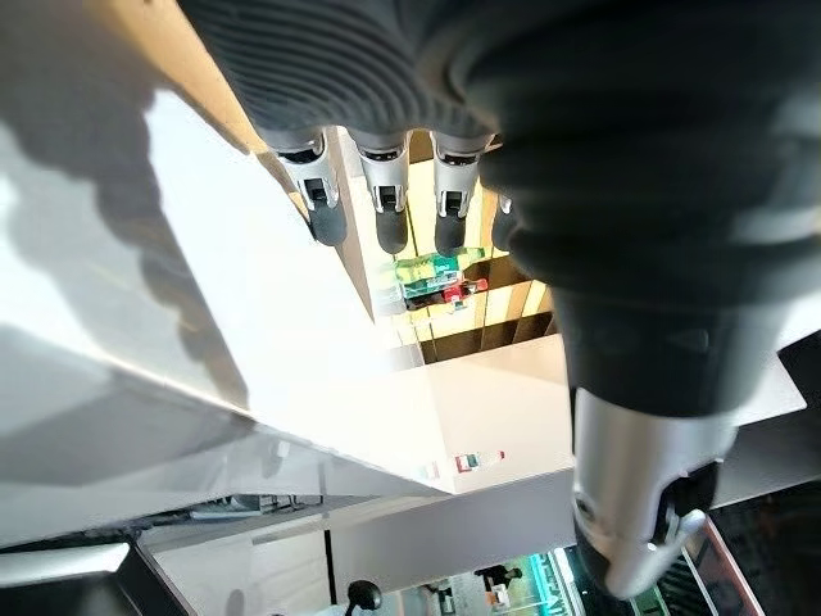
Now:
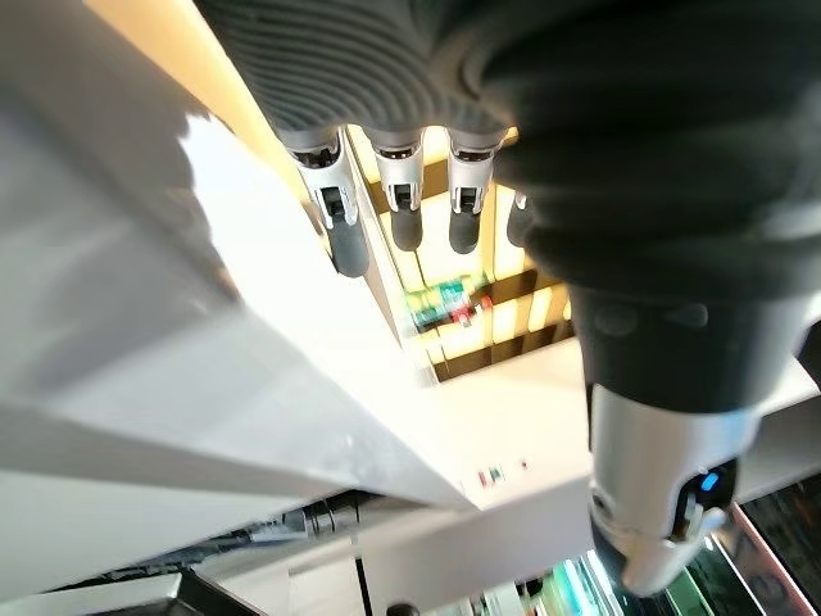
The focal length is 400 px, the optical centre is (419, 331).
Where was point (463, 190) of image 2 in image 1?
moved
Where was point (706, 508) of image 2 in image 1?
on the gripper
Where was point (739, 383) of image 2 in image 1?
on the gripper
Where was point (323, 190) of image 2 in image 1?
moved
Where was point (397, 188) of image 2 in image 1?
moved
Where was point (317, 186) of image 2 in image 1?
moved
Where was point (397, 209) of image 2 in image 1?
moved
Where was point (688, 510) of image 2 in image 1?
on the gripper
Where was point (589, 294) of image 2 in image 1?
on the gripper
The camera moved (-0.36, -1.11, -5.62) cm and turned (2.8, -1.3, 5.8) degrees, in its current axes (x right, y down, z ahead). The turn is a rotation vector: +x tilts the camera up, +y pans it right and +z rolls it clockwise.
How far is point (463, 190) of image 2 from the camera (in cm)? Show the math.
In image 1: it moved, so can't triangulate
Depth ≈ 15.7 cm
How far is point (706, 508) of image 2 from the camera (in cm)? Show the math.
In image 1: it moves with the camera, so can't triangulate
Depth ≈ 9.1 cm
